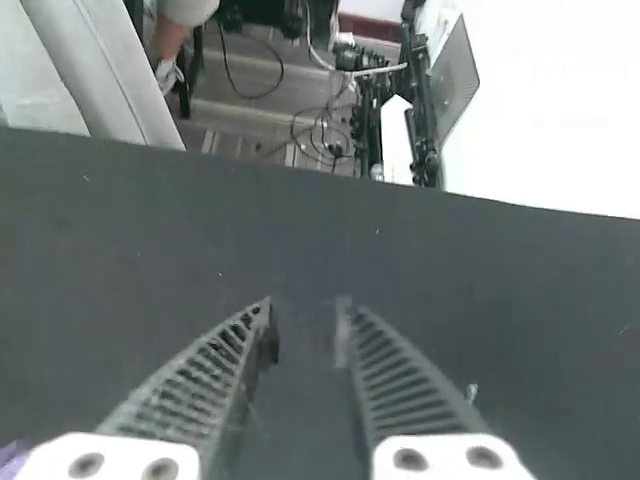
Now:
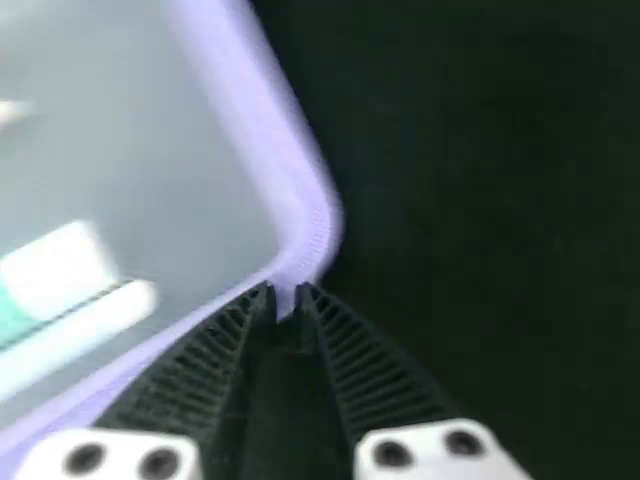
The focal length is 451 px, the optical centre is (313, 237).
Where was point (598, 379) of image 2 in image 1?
out of view
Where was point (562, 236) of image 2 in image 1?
out of view
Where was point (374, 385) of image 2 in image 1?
on the gripper
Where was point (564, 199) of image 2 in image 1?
out of view
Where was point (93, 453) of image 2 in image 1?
on the gripper
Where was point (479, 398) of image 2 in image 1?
out of view
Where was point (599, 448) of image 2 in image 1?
out of view
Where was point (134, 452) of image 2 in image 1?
on the gripper
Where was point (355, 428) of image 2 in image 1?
on the gripper
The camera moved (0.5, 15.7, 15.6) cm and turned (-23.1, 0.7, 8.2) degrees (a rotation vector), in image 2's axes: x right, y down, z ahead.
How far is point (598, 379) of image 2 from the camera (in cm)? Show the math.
In image 1: out of view, so can't triangulate
Estimated depth: about 19.4 cm
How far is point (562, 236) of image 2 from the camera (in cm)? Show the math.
In image 1: out of view, so can't triangulate
Estimated depth: about 19.9 cm
